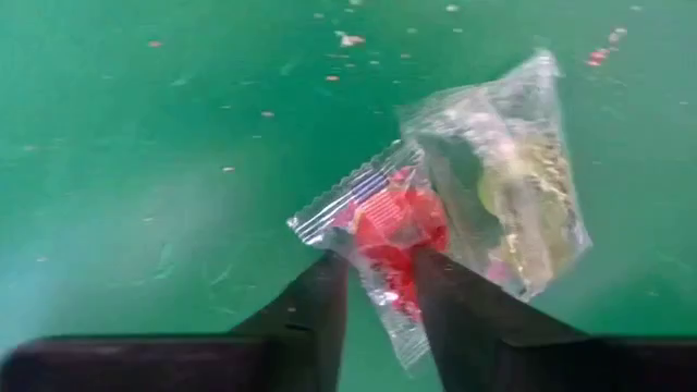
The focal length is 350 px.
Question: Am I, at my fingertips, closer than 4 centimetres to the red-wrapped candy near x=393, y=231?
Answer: Yep

